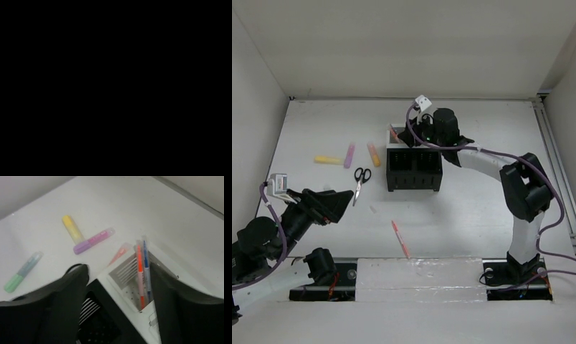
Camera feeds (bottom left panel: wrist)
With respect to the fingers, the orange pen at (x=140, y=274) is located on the right.
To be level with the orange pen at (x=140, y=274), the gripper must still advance 5.6 cm.
